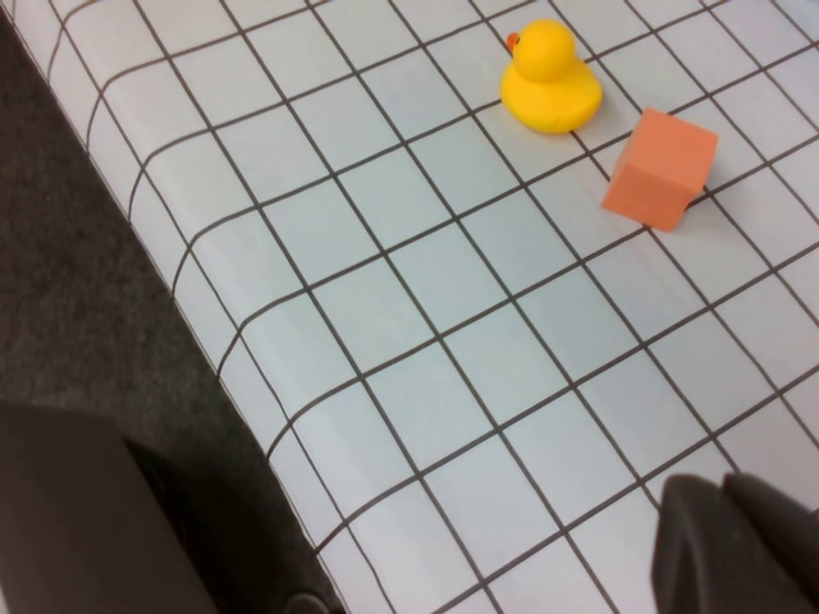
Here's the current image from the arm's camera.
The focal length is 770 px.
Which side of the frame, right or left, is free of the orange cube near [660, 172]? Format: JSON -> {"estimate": "left"}
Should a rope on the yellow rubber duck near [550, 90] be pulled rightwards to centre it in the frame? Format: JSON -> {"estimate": "no"}
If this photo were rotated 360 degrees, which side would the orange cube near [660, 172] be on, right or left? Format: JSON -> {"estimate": "right"}
